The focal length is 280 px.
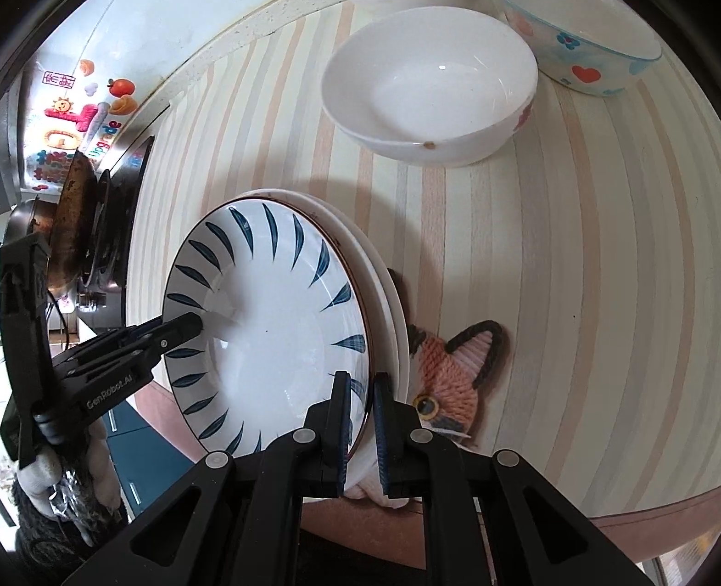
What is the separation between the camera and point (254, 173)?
0.712ft

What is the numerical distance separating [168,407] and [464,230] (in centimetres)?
37.7

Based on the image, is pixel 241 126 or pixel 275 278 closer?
pixel 275 278

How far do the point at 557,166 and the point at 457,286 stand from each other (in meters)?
0.097

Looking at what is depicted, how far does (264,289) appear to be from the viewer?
0.169 m

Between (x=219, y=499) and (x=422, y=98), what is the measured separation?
0.226m

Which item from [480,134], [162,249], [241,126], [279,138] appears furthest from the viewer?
[162,249]

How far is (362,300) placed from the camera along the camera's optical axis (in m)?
0.124

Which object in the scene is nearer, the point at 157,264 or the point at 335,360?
the point at 335,360

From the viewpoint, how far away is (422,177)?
15.8 cm

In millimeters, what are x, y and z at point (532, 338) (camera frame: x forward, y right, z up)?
(130, 92, -23)

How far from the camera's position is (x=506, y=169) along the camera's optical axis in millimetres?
136

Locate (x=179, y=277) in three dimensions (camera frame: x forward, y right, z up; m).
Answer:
(0.183, -0.137, 0.013)

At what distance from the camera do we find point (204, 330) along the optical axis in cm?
18.9

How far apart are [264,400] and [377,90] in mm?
228

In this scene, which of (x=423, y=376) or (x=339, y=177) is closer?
(x=423, y=376)

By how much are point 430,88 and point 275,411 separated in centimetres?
23.8

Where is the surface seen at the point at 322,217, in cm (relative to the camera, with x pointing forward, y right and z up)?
(13.5, -1.8, 3.7)

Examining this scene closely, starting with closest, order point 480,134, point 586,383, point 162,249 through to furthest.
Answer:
point 480,134
point 586,383
point 162,249

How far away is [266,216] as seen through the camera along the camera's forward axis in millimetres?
154

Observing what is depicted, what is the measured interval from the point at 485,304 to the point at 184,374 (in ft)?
0.697

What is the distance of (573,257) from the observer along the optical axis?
4.75 inches

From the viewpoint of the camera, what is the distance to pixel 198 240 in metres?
0.178
